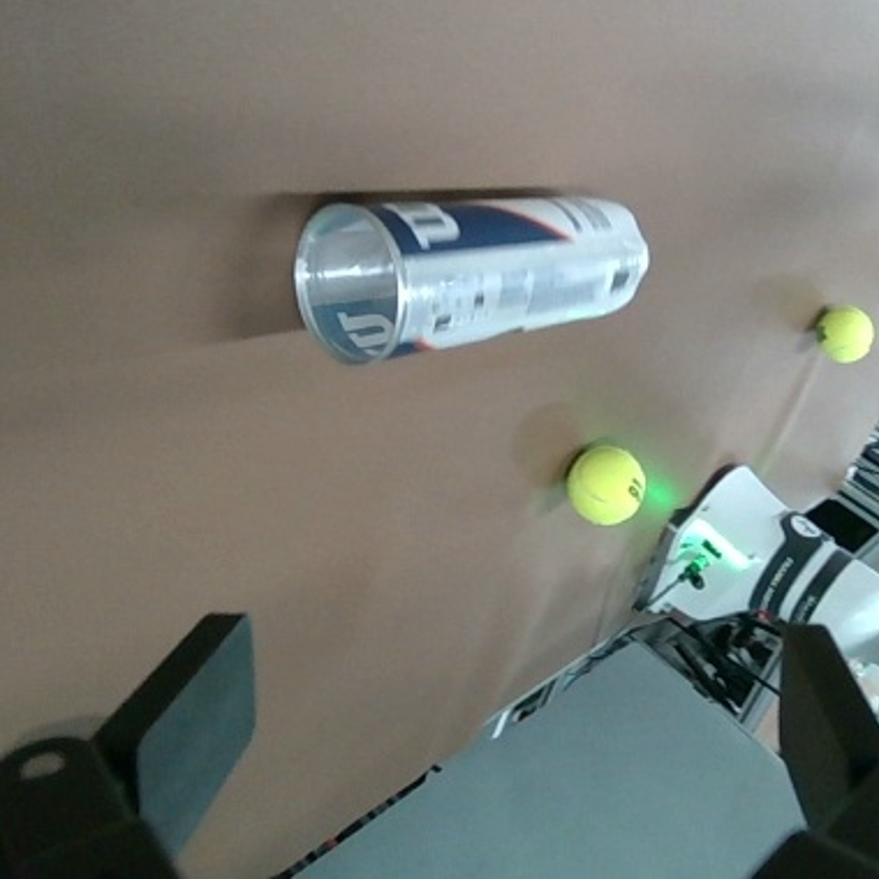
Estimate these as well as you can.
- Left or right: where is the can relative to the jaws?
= left
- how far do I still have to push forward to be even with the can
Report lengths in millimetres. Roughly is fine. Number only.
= 239
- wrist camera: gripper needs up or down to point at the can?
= up
